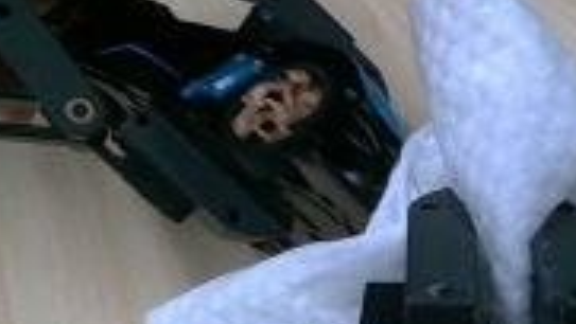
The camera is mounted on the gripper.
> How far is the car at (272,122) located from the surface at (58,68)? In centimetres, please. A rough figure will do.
4
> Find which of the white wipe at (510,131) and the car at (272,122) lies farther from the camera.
car
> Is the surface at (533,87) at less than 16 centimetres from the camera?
yep
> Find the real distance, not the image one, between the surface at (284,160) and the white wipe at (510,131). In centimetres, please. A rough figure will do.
6
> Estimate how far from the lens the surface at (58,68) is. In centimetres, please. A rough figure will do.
15
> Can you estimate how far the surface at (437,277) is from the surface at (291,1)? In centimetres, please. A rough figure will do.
10
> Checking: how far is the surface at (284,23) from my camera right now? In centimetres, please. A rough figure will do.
16
